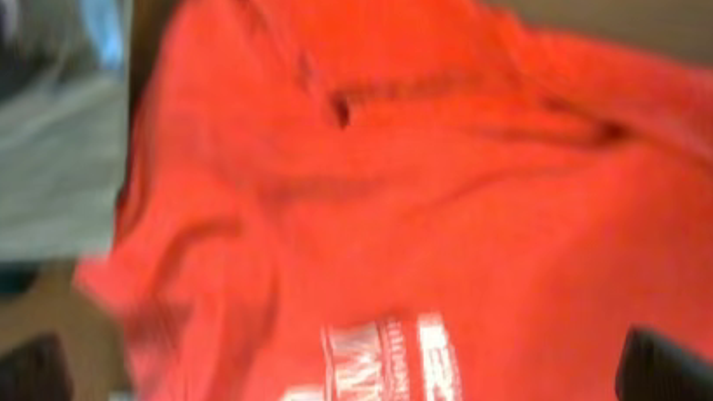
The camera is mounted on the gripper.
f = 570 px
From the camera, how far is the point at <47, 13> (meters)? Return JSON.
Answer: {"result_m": 0.236}
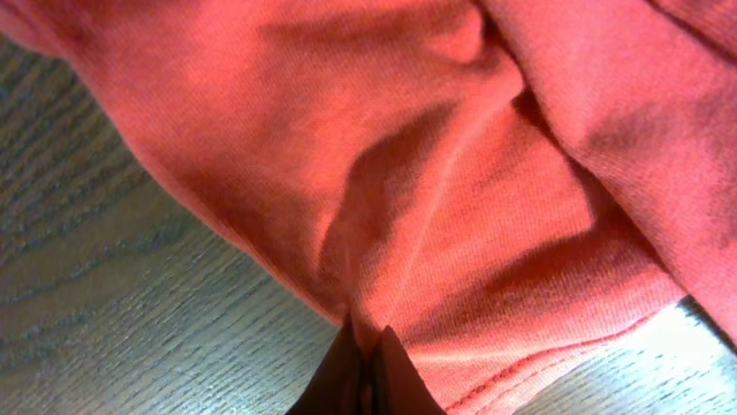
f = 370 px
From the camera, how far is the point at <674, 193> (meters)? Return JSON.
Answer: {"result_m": 0.085}
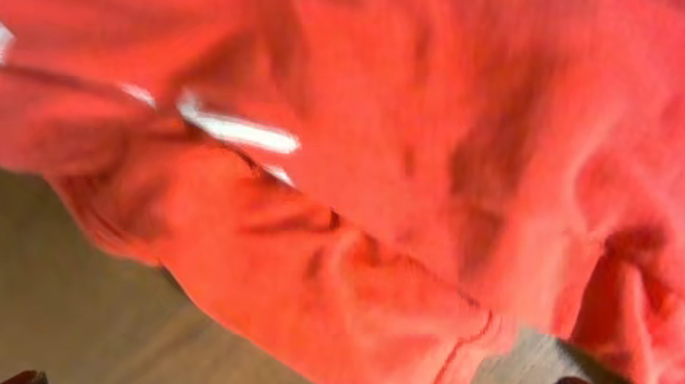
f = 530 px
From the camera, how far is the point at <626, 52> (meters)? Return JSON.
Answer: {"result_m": 0.228}
